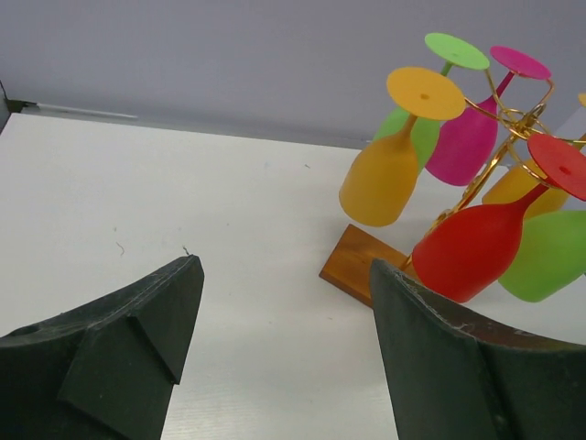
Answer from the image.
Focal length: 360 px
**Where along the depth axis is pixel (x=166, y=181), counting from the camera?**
Approximately 613 millimeters.

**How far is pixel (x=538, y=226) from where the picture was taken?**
The camera is 365 millimeters from pixel (x=538, y=226).

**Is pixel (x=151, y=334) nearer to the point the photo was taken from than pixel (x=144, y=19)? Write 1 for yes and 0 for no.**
1

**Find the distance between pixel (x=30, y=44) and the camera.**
Its depth is about 577 millimeters.

